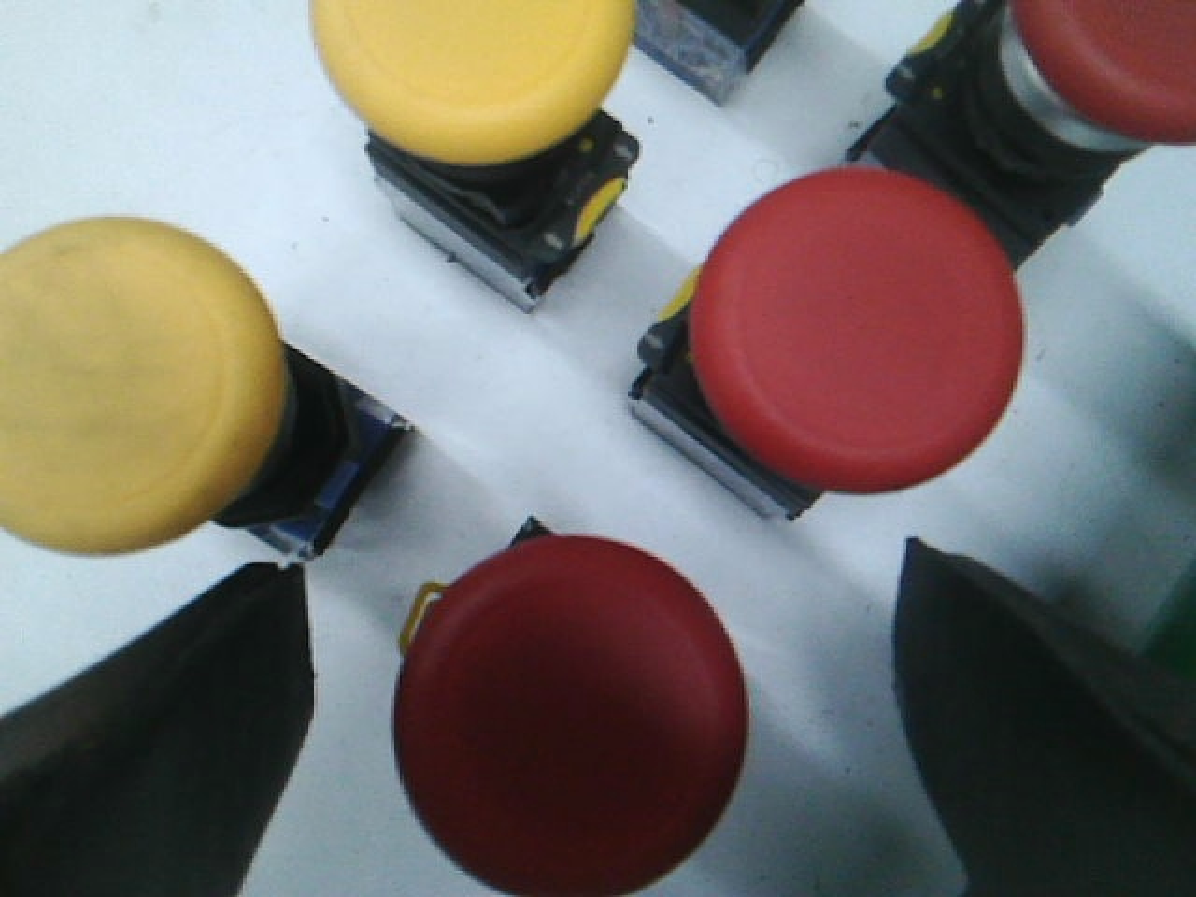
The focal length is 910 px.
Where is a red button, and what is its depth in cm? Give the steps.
Position in the image: (569, 714)
Edges: (395, 714), (748, 714)
Size in the image = 748 - 395 = 353 px
Real size ≈ 3.8 cm
Distance from the camera = focal length × real size / size in the image = 910 × 3.8 / 353 = 9.8 cm
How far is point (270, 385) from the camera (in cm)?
10.3
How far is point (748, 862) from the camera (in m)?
0.168
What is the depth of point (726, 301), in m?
0.104
